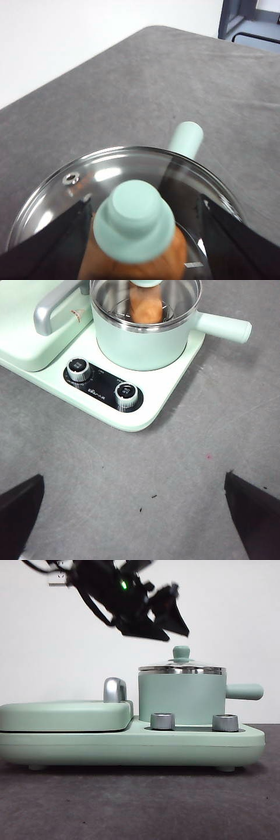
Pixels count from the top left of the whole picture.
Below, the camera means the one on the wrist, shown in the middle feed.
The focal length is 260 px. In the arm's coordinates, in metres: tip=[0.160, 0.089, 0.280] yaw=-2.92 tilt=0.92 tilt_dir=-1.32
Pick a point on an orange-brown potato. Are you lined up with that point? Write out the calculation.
Orange-brown potato: pixel (146, 306)
Where the gripper would land, going straight down: (138, 547)
Gap right in the picture ≈ 0.011 m
Gap up in the picture ≈ 0.296 m
Picture right, in the arm's axes = (cos(yaw), sin(yaw)) = (cos(-2.92), sin(-2.92)) = (-0.976, -0.220)
Picture up, in the arm's axes = (-sin(yaw), cos(yaw)) = (0.220, -0.976)
Move = gap right · picture right + gap up · picture up = 0.011 · (-0.976, -0.220) + 0.296 · (0.220, -0.976) = (0.054, -0.291) m
Target = tip + move = (0.160, 0.089) + (0.054, -0.291) = (0.214, -0.202) m
Length of the move = √(0.054² + (-0.291)²) = 0.296 m
Lined up (within 0.02 m)? 0.296 ≥ 0.02, so no
